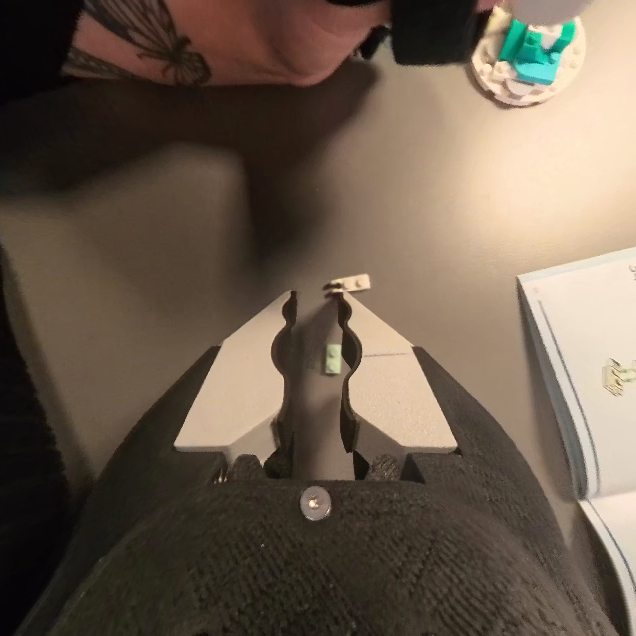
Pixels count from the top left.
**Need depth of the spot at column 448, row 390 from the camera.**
8 centimeters

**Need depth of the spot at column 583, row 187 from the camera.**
15 centimeters

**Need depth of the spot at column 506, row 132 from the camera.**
16 centimeters

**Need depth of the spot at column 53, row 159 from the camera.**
17 centimeters

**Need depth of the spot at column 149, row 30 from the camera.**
12 centimeters

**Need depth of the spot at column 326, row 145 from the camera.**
16 centimeters

